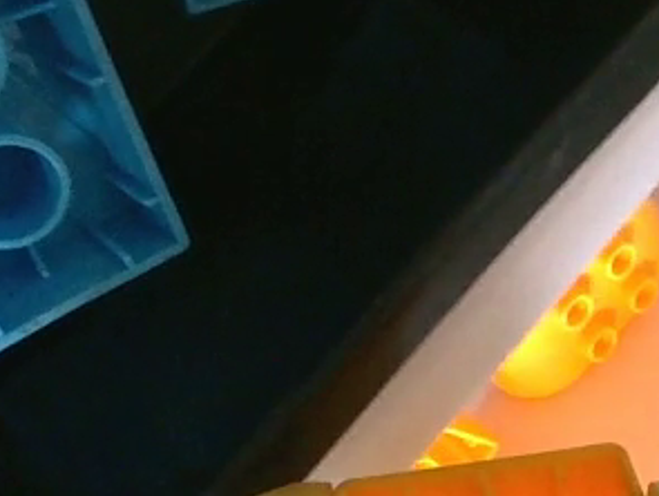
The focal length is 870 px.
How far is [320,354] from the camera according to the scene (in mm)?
100

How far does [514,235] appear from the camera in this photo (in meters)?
0.102

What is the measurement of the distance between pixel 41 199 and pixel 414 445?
0.053 metres

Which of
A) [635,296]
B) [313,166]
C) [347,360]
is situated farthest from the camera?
[635,296]

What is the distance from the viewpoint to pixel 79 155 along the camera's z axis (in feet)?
0.358

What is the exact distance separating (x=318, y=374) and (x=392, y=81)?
0.043 metres

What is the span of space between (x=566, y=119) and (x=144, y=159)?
0.165ft

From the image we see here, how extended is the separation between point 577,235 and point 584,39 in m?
0.024

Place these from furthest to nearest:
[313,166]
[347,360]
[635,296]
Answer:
[635,296] > [313,166] > [347,360]

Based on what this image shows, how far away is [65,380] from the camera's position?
124 millimetres

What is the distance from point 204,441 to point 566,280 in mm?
47

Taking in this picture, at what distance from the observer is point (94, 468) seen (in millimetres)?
112

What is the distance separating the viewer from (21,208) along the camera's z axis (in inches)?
4.23

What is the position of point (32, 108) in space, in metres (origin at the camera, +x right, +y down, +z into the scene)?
(-0.034, -0.016, 0.106)

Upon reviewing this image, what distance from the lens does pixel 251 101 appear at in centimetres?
13.7

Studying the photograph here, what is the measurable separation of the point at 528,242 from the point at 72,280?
5.5 cm

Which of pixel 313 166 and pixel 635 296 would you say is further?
pixel 635 296

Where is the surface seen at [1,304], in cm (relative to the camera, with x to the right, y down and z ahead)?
(-3.7, 0.6, 10.8)

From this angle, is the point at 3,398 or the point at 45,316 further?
the point at 3,398

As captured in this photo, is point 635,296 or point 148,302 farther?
point 635,296

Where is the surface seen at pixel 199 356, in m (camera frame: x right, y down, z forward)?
(-0.015, 0.013, 0.112)

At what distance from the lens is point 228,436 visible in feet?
0.334

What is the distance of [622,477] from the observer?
8.2 centimetres
